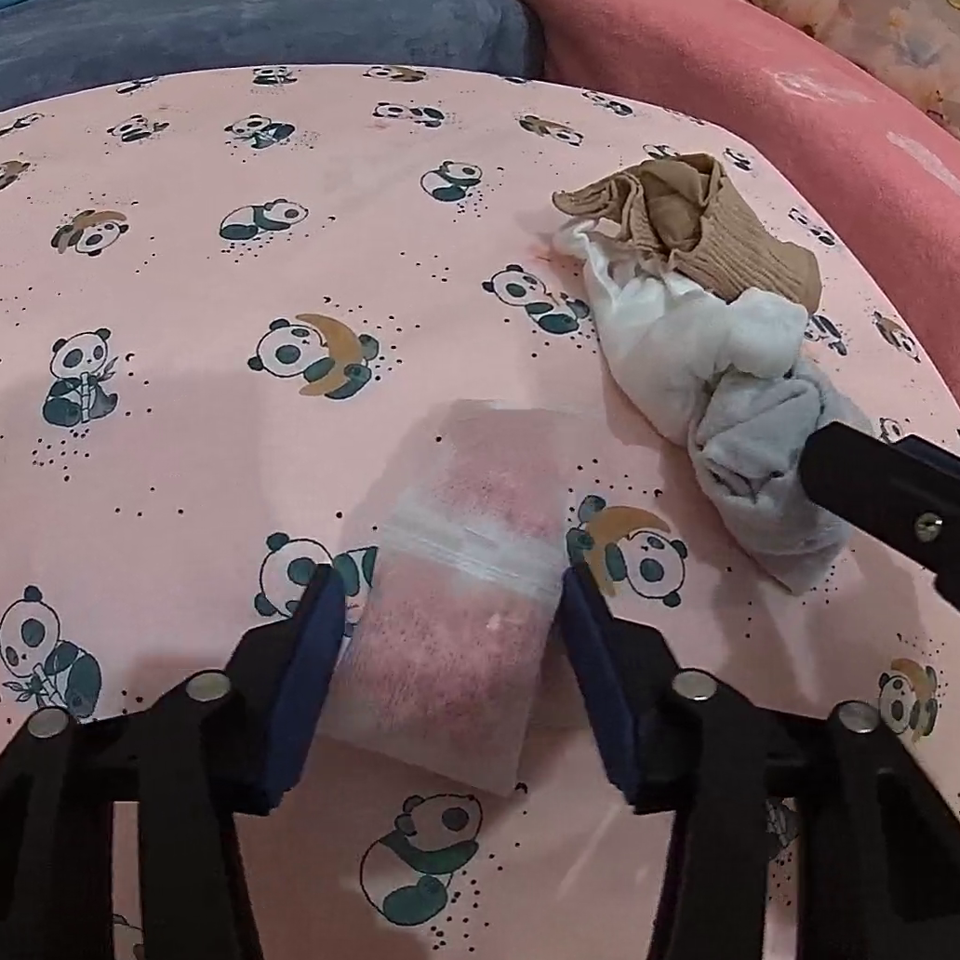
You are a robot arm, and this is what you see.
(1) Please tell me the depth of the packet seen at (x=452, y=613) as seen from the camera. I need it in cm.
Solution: That's 11.3 centimeters.
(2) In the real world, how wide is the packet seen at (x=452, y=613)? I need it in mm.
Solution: That'd be about 40 millimeters.
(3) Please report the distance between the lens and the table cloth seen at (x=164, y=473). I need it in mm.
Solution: Close to 131 millimeters.
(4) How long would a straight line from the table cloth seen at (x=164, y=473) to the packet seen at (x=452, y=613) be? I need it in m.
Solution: Around 0.079 meters.
